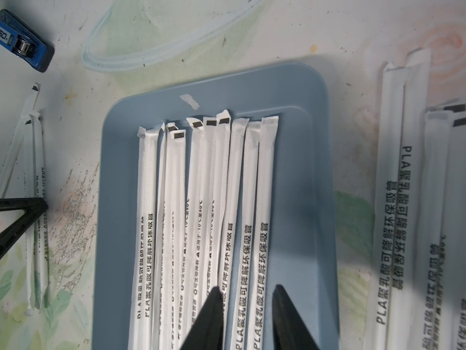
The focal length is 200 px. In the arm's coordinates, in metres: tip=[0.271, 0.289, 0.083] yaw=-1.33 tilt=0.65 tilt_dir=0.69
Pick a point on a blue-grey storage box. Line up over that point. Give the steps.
Blue-grey storage box: pixel (301, 152)
Going straight down, the gripper lands at: (265, 259)
Offset right in the image: about 0.028 m
Offset up in the image: about 0.077 m
Image right, in the arm's axes = (cos(yaw), sin(yaw)) = (cos(-1.33), sin(-1.33)) = (0.238, -0.971)
Image up, in the arm's axes = (-sin(yaw), cos(yaw)) = (0.971, 0.238)
Move = offset right * image right + offset up * image up = 0.028 * (0.238, -0.971) + 0.077 * (0.971, 0.238) = (0.081, -0.009) m
New position = tip + move = (0.271, 0.289) + (0.081, -0.009) = (0.352, 0.280) m
Distance to move = sqrt(0.081^2 + (-0.009)^2) = 0.081 m
Lined up already (within 0.02 m)? 0.081 >= 0.02, so no
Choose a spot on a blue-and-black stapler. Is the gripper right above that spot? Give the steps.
Blue-and-black stapler: pixel (11, 40)
Going straight down, the gripper lands at: (265, 259)
Offset right in the image: about -0.314 m
Offset up in the image: about 0.230 m
Image right, in the arm's axes = (cos(yaw), sin(yaw)) = (cos(-1.33), sin(-1.33)) = (0.238, -0.971)
Image up, in the arm's axes = (-sin(yaw), cos(yaw)) = (0.971, 0.238)
Move = offset right * image right + offset up * image up = -0.314 * (0.238, -0.971) + 0.230 * (0.971, 0.238) = (0.149, 0.360) m
New position = tip + move = (0.271, 0.289) + (0.149, 0.360) = (0.420, 0.649) m
Distance to move = sqrt(0.149^2 + 0.360^2) = 0.390 m
Lined up (within 0.02 m)? 0.390 >= 0.02, so no
